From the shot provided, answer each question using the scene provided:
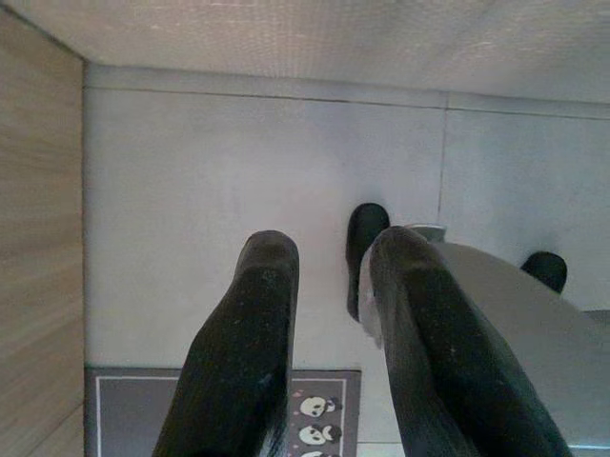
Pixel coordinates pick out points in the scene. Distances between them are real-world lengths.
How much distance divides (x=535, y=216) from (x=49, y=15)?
73.0cm

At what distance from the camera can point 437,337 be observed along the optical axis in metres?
0.06

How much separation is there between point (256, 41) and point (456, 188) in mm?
396

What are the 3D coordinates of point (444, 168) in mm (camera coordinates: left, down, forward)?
(-227, -97, 627)

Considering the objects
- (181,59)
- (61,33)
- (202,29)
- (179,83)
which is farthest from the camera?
(179,83)

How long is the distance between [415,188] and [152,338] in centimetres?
50.6

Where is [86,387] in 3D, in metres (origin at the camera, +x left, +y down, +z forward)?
(0.374, 0.270, 0.633)

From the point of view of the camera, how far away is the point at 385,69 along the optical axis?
50.5 centimetres

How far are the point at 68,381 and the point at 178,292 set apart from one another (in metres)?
0.21

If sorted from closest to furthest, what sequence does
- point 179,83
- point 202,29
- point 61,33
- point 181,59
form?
1. point 202,29
2. point 61,33
3. point 181,59
4. point 179,83

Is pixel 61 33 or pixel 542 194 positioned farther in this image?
pixel 542 194

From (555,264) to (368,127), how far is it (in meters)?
0.38

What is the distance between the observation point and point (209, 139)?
23.79 inches

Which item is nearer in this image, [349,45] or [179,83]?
[349,45]

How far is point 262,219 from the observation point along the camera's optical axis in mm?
621

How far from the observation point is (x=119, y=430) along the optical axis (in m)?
0.65

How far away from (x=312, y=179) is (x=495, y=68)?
297mm

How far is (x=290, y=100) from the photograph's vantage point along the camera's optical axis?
598 mm

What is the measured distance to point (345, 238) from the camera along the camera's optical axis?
2.054 ft

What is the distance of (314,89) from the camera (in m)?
0.59

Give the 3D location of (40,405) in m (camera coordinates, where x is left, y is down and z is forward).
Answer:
(0.365, 0.243, 0.511)

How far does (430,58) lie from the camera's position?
17.14 inches

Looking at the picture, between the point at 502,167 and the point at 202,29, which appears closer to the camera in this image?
the point at 202,29
